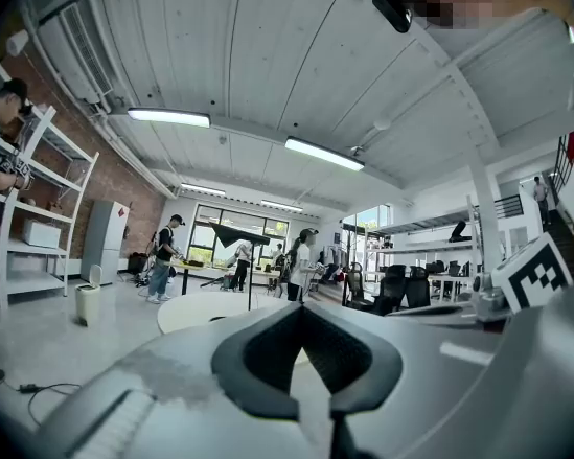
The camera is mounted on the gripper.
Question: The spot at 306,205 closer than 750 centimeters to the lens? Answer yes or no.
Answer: yes

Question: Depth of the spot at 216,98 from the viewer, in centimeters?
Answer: 137.5 centimeters

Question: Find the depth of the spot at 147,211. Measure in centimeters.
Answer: 328.1 centimeters

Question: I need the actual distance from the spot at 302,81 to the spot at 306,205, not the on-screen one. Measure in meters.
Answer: 3.234 meters

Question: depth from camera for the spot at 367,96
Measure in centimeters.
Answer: 113.6 centimeters

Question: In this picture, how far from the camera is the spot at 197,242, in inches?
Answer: 173.9 inches

